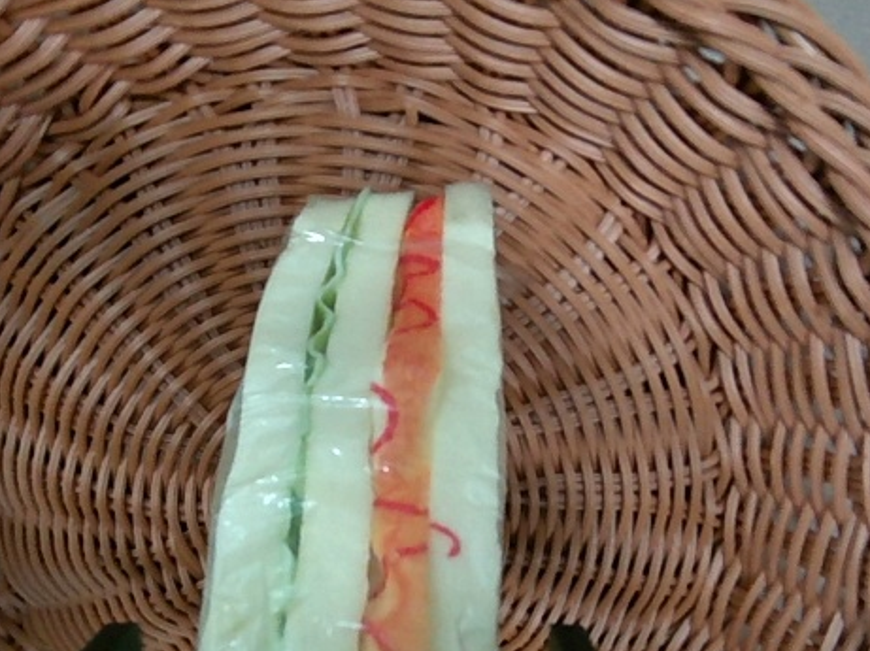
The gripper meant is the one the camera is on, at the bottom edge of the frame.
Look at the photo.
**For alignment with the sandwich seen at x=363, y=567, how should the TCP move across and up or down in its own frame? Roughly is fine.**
right 0.01 m and up 0.03 m

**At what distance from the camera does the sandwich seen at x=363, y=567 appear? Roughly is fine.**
0.12 m

